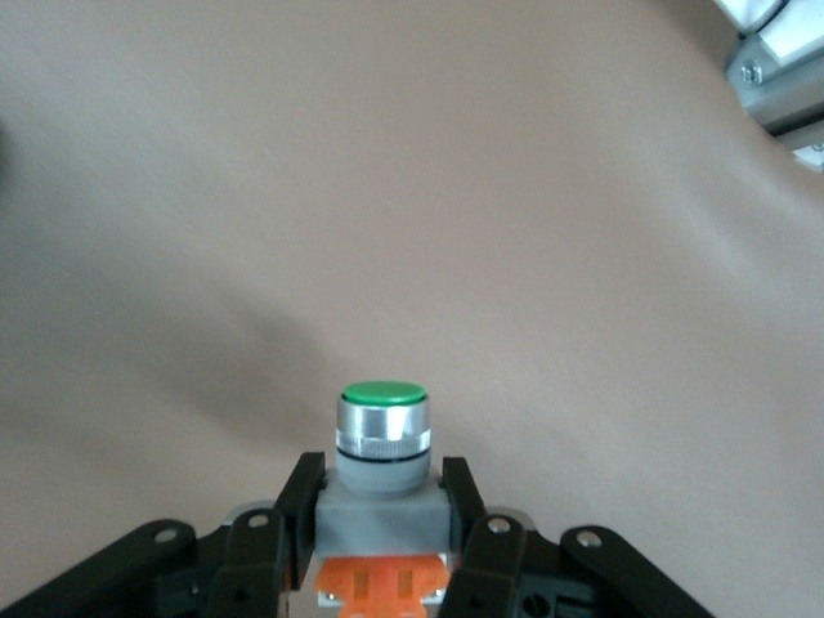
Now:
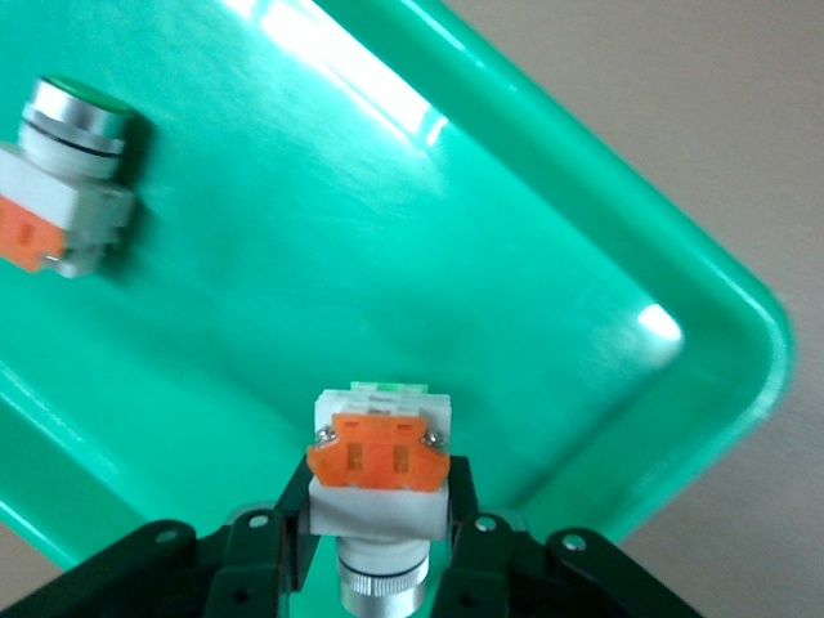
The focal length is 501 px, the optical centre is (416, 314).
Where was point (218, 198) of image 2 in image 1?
out of view
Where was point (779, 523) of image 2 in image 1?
[31, 291]
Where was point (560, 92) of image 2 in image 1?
out of view
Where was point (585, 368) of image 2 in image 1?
out of view
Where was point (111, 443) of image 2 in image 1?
out of view
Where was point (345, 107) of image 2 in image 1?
out of view
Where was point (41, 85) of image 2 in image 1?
out of view
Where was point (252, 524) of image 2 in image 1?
on the gripper
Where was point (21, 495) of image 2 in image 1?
out of view
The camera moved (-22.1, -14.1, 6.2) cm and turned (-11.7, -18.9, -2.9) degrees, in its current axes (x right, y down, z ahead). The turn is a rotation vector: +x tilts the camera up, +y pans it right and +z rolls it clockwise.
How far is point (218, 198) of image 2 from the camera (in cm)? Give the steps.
In image 1: out of view, so can't triangulate
Estimated depth: about 18.3 cm
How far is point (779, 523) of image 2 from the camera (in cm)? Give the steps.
In image 1: (31, 291)
Lens distortion: small
With the camera's turn undone = (31, 291) rotated by (11.7, 18.9, 2.9) degrees = (244, 185)
Disparity in x = 244 - 779 = -535 px
Pixels from centre = 244 - 416 = -172 px
Depth = (focal length * move right - pixels from centre * move ahead) / disparity = (501 * (-22.1) - (-172) * 6.2) / (-535) = (-11072.1 - (-1066.4)) / (-535) = -10005.7 / (-535) = 18.7 cm
